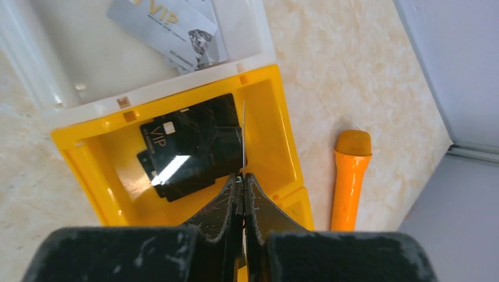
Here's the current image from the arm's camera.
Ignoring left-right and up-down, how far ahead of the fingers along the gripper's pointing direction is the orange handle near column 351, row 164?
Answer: 11.5 centimeters or so.
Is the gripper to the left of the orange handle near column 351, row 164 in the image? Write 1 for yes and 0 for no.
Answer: 1
